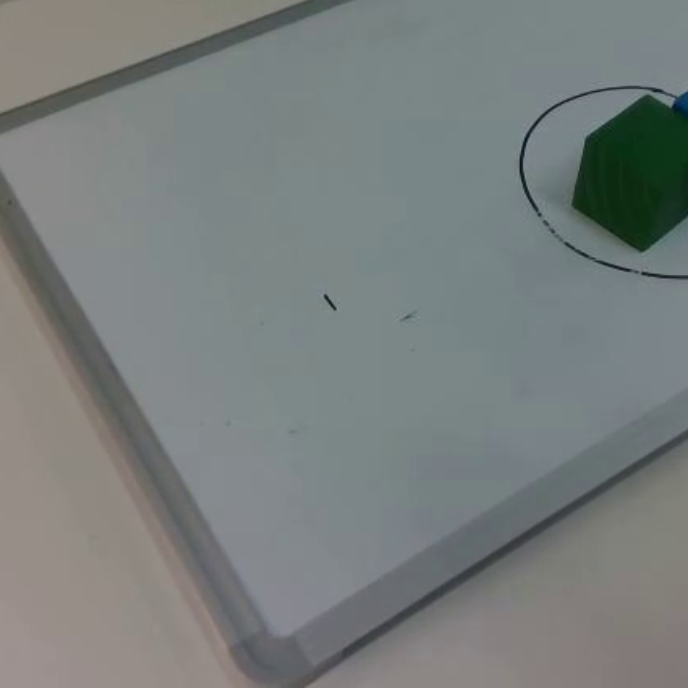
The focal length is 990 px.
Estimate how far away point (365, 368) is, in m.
0.471
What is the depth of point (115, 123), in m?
0.592
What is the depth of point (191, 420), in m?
0.454
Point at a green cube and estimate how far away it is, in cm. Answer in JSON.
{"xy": [651, 161], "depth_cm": 48.5}
